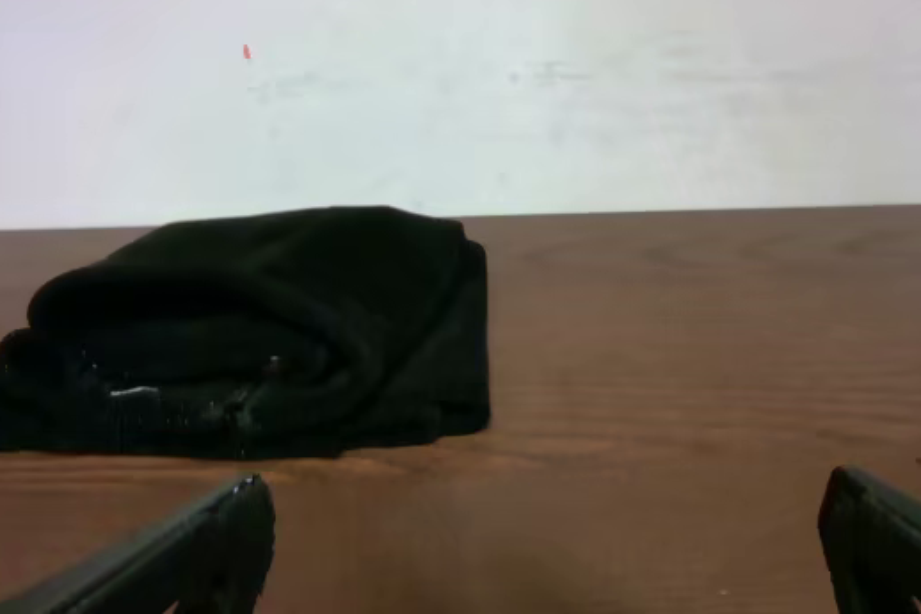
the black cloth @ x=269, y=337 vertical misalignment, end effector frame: Down: 9.7 cm
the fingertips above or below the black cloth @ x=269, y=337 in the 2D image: Below
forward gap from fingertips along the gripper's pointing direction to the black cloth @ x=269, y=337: 21.7 cm
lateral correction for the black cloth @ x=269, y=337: Left: 15.5 cm
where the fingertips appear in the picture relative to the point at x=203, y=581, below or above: Above
